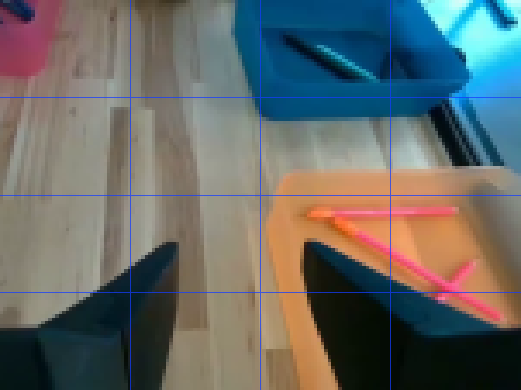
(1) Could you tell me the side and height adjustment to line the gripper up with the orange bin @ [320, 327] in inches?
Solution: Getting the TCP in line with the orange bin @ [320, 327] takes 0.7 inches to the right and 0.4 inches down.
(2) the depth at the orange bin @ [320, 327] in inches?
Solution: The orange bin @ [320, 327] has a depth from the camera of 3.7 inches.
